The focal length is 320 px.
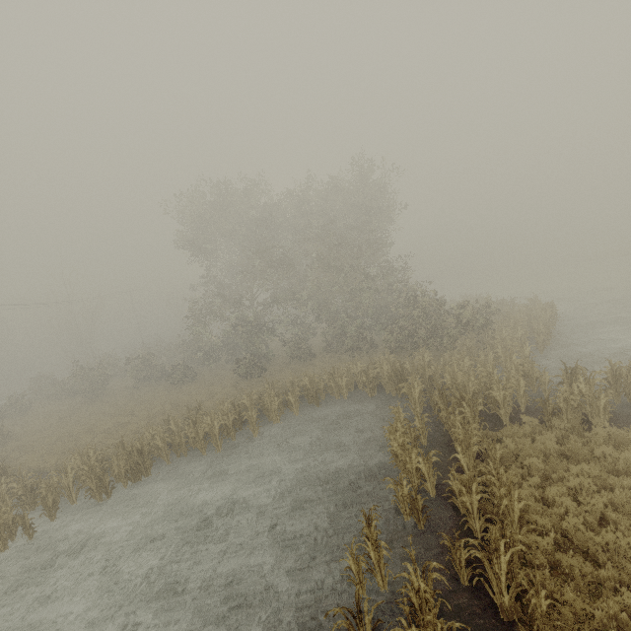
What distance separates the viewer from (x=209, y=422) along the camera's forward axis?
51.0 feet

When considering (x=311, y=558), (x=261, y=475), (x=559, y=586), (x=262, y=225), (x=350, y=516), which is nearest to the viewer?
(x=559, y=586)

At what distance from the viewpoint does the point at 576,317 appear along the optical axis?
24.3m

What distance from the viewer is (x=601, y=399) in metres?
10.7

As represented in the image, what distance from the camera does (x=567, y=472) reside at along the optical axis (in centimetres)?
862

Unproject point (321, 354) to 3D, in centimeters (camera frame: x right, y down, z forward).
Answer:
(56, 340, 2752)

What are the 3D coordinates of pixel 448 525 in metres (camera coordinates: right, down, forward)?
(3.48, 5.50, 8.28)

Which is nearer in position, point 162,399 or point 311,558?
point 311,558

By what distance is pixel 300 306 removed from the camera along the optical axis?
27047 millimetres

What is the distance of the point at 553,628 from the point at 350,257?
72.9 feet

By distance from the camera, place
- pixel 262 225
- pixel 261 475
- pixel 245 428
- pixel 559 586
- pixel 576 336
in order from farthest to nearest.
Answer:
pixel 262 225 > pixel 576 336 > pixel 245 428 > pixel 261 475 > pixel 559 586

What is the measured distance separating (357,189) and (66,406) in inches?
1310

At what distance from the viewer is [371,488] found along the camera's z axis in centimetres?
1035

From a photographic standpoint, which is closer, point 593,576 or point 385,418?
point 593,576

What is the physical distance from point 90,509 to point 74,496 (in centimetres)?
117

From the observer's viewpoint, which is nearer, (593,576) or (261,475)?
(593,576)

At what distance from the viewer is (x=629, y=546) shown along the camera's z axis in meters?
6.55

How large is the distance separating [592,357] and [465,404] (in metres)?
10.7

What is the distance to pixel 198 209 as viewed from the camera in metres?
27.2

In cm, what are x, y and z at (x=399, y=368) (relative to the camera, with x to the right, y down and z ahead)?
(450, 281, 1683)

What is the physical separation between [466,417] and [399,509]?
4.16m
